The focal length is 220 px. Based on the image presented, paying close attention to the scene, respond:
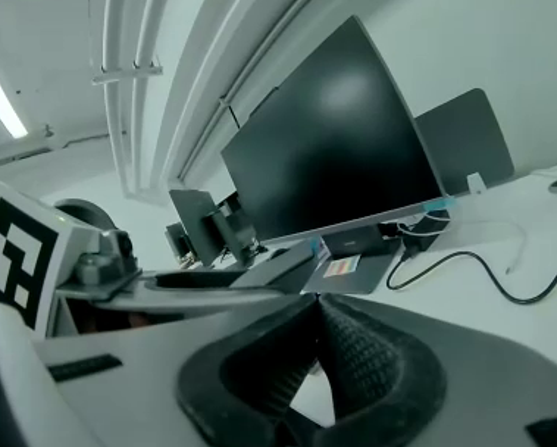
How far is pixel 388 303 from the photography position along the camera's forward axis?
331 mm

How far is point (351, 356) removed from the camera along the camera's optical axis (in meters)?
0.082

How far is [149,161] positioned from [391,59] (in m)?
2.924

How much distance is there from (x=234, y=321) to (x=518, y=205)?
529 millimetres

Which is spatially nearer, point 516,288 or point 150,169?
point 516,288

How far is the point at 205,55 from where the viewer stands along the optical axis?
1.174 meters

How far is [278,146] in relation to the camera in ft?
1.527

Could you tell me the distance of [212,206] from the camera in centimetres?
124.6

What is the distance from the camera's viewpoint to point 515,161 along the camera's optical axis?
0.463 m

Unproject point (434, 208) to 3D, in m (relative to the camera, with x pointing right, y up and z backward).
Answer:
(0.224, 0.017, -0.271)

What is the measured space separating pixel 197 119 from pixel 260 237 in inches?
56.74

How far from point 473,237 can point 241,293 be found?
425 millimetres

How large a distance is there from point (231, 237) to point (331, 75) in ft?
2.963

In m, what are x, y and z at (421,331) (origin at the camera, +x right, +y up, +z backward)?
(0.047, -0.040, -0.065)

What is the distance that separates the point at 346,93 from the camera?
0.975ft

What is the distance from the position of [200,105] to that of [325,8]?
1.096m

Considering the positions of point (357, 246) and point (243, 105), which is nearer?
point (357, 246)

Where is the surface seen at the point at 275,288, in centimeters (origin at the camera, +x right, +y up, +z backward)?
(-0.2, -3.8, -13.1)

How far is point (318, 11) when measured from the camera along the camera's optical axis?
0.703 m

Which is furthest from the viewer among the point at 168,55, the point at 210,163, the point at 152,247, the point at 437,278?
the point at 152,247

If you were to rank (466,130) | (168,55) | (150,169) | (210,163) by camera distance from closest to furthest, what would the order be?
1. (466,130)
2. (168,55)
3. (210,163)
4. (150,169)

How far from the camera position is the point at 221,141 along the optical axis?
179.6cm

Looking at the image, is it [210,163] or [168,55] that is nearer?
[168,55]
